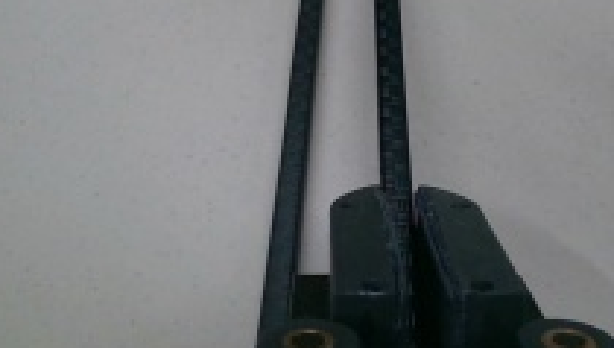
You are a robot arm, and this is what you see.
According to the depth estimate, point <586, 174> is 0.123 meters from the camera.
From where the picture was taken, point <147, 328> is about 0.118 meters away.
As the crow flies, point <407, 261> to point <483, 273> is 0.018 meters.
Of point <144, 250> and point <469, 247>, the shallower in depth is point <469, 247>.
